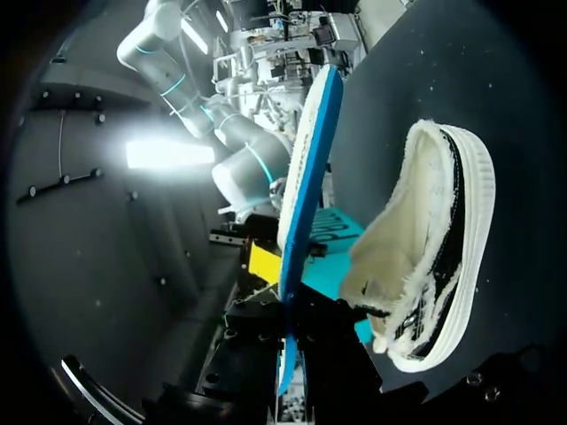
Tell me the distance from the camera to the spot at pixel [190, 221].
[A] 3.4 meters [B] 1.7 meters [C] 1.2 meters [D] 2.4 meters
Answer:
[A]
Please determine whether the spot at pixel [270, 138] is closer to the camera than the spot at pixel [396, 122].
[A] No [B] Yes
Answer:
[A]
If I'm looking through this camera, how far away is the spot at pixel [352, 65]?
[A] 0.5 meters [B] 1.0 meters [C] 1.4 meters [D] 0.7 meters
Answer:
[C]
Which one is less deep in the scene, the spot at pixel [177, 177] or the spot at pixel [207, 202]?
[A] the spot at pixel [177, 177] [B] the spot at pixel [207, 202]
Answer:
[A]
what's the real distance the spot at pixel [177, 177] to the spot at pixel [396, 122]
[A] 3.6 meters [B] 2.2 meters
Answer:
[A]
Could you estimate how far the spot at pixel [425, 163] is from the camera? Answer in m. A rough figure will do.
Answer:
0.1 meters
